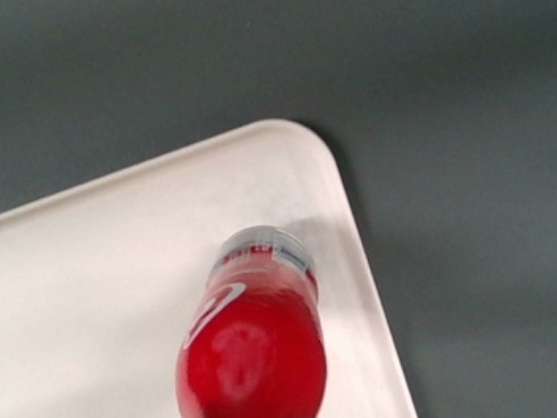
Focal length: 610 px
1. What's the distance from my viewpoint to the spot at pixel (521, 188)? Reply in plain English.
It's about 323mm away.
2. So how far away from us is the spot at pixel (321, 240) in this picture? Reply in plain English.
It's 331mm away.
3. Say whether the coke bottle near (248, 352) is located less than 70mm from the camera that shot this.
no
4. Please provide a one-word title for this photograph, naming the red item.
Bottle
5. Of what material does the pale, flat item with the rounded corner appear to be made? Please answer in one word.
Plastic
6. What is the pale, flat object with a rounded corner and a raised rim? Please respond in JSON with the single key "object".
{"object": "tray"}
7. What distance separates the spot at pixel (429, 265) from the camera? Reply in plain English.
Maybe 330mm.
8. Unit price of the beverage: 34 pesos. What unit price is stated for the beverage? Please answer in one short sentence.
The stated unit price is 34 pesos.
